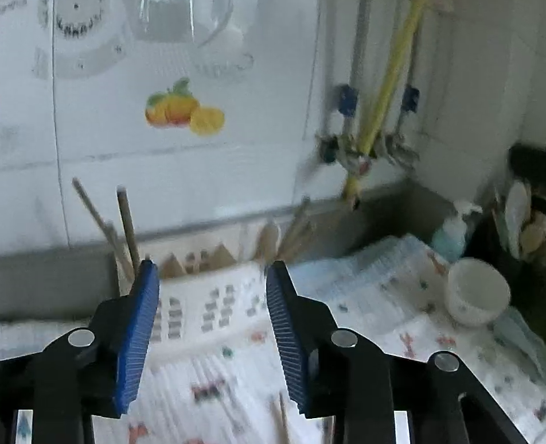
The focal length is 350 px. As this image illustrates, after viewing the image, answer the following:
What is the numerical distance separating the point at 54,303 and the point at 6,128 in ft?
0.736

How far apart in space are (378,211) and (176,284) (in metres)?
0.457

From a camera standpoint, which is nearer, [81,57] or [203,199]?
[81,57]

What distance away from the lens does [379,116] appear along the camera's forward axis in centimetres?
53.1

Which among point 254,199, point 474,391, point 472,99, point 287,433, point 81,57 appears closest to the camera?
point 474,391

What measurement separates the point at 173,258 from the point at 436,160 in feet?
1.816

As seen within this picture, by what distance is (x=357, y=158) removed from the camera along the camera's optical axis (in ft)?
1.589

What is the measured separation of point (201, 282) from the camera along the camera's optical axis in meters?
0.339

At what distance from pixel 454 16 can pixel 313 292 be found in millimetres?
556

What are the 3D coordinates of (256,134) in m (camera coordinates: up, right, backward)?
(0.112, -0.021, -0.448)

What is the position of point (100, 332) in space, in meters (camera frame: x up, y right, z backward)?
(-0.030, -0.043, -0.080)

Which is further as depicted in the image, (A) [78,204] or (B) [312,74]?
(B) [312,74]

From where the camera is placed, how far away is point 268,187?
0.506m

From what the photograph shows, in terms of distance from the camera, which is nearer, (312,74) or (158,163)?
(158,163)

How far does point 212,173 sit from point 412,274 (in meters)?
0.399

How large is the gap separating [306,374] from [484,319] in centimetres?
54.0

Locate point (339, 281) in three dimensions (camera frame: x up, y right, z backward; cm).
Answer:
(-10.0, 11.3, -58.5)

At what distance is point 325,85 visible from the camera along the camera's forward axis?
47.6 centimetres

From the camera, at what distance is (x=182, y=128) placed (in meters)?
0.386

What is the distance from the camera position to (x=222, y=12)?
0.340 meters

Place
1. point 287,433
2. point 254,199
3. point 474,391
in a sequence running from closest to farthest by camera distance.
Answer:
point 474,391 → point 287,433 → point 254,199

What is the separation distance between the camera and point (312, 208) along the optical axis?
1.850 ft

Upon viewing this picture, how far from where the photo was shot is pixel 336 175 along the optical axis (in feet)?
1.907
